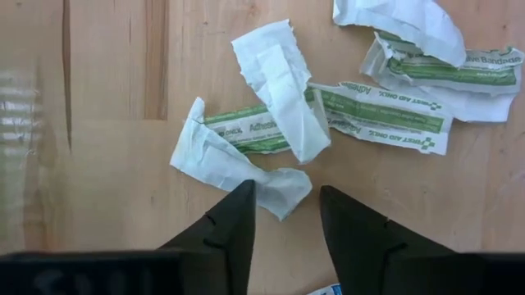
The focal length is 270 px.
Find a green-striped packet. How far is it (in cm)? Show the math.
Position in the image: (383, 117)
Opposite edges: (324, 103), (448, 131)
Apparent size = sqrt((448 - 324)^2 + (131 - 103)^2) = 127 px
Real size ≈ 4.7 cm
Depth = focal length * real size / apparent size = 270 * 4.7 / 127 = 10.0 cm
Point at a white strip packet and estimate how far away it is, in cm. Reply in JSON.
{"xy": [413, 19], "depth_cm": 9.4}
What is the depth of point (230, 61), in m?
0.108
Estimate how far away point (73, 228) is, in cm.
11.8
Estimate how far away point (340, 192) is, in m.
0.098
